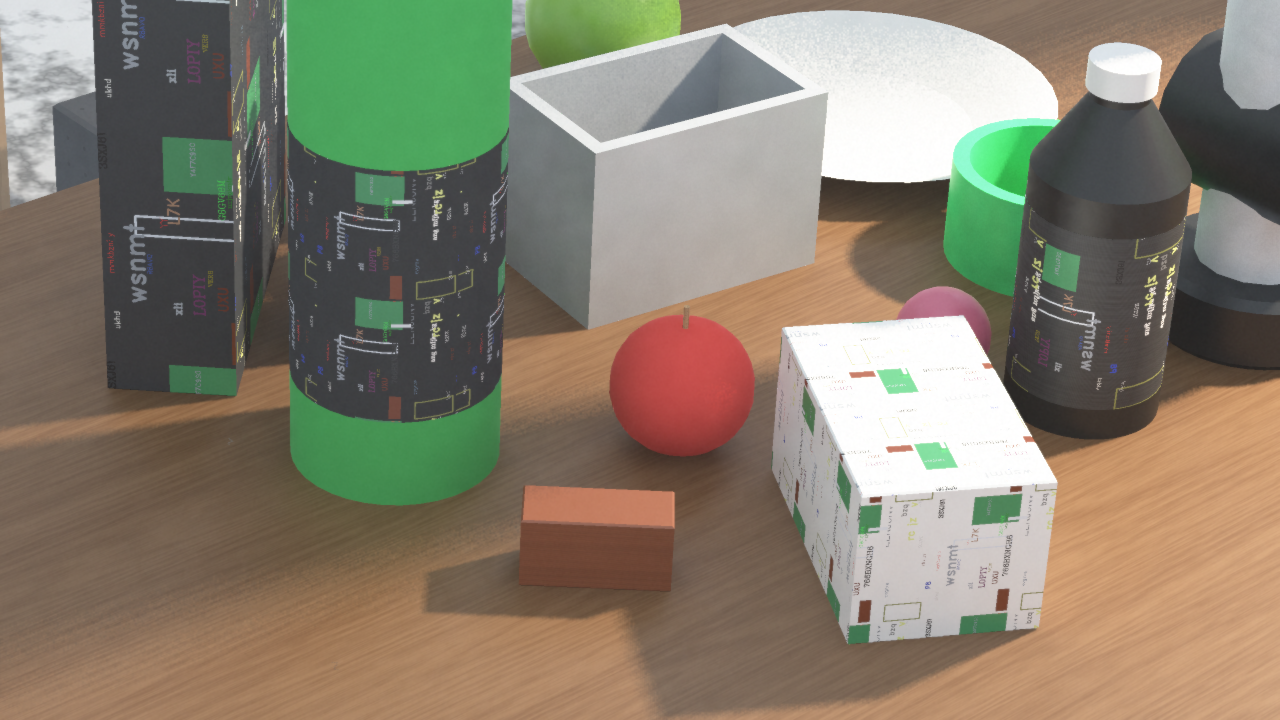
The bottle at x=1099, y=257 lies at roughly 1.41 m from the camera.
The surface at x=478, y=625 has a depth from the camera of 1.32 m.
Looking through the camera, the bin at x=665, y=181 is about 1.50 m away.
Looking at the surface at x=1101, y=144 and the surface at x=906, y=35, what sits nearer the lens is the surface at x=1101, y=144.
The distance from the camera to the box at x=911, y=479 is 1.30 m.
